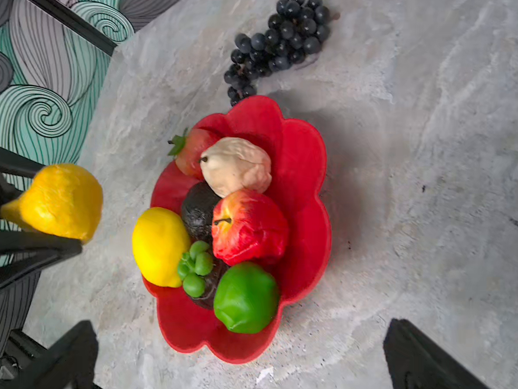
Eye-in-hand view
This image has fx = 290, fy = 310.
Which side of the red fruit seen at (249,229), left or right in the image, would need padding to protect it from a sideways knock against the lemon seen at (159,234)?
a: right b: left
b

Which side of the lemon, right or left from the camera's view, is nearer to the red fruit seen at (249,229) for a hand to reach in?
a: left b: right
b

